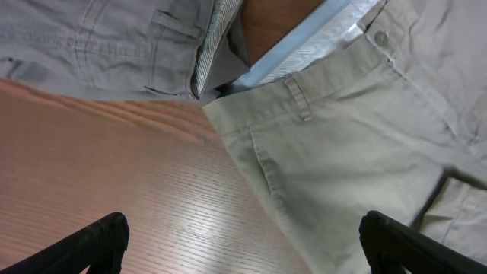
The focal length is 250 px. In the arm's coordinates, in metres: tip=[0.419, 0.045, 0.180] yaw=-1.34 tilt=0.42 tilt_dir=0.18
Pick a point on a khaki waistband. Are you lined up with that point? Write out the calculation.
Khaki waistband: at (244, 109)
Going straight down, the gripper lands at: (240, 160)
Gap right in the picture ~ 0.003 m
Gap up in the picture ~ 0.058 m
Picture right, in the arm's axes = (cos(yaw), sin(yaw)) = (cos(-1.34), sin(-1.34)) = (0.229, -0.973)
Picture up, in the arm's axes = (-sin(yaw), cos(yaw)) = (0.973, 0.229)
Move = gap right * picture right + gap up * picture up = 0.003 * (0.229, -0.973) + 0.058 * (0.973, 0.229) = (0.057, 0.010) m
New position = tip + move = (0.419, 0.045) + (0.057, 0.010) = (0.476, 0.055) m
Length of the move = sqrt(0.057**2 + 0.010**2) = 0.058 m
Lined up (within 0.02 m)? 0.058 >= 0.02, so no
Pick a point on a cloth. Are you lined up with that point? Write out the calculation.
Cloth: at (347, 136)
Going straight down, the gripper lands at: (240, 160)
Gap right in the picture ~ 0.123 m
Gap up in the picture ~ 0.028 m
Picture right, in the arm's axes = (cos(yaw), sin(yaw)) = (cos(-1.34), sin(-1.34)) = (0.229, -0.973)
Picture up, in the arm's axes = (-sin(yaw), cos(yaw)) = (0.973, 0.229)
Move = gap right * picture right + gap up * picture up = 0.123 * (0.229, -0.973) + 0.028 * (0.973, 0.229) = (0.055, -0.113) m
New position = tip + move = (0.419, 0.045) + (0.055, -0.113) = (0.474, -0.068) m
Length of the move = sqrt(0.055**2 + (-0.113)**2) = 0.126 m
Lined up (within 0.02 m)? 0.126 >= 0.02, so no
